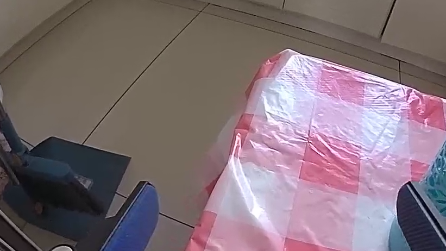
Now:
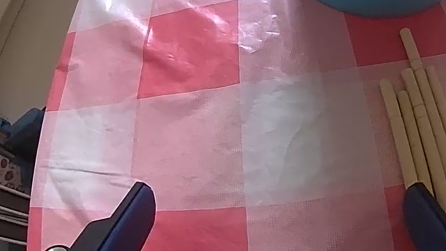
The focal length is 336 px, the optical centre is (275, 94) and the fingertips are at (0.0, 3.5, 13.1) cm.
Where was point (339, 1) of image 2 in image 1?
out of view
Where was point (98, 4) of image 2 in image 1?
[241, 199]
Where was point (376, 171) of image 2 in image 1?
out of view
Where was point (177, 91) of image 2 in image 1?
out of view
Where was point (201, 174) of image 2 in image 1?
out of view
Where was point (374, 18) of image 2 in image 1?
out of view
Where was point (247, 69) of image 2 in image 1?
out of view
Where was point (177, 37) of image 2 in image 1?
out of view
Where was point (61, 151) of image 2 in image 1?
out of view
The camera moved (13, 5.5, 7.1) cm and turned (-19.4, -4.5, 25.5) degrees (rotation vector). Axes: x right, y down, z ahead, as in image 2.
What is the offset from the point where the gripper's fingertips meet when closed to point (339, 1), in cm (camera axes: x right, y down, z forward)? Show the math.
Same point in image 1: out of view, so can't triangulate
Estimated depth ~ 16.2 cm
Right of the camera ~ 3.2 cm
Down from the camera ~ -4.7 cm
From the fingertips = (right, down, depth) - fingertips = (3.2, -4.7, 16.2) - (0.0, 3.5, 13.1) = (3.2, -8.2, 3.1) cm
If I closed now, would that point be between the fingertips? no
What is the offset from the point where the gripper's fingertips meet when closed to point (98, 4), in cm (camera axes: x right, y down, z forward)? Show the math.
Same point in image 1: (241, 199)
Lens distortion: too large to triangulate
Estimated depth ~ 19.9 cm
Right of the camera ~ -12.1 cm
Down from the camera ~ -6.2 cm
From the fingertips = (right, down, depth) - fingertips = (-12.1, -6.2, 19.9) - (0.0, 3.5, 13.1) = (-12.1, -9.7, 6.8) cm
If I closed now, would that point be between the fingertips? no
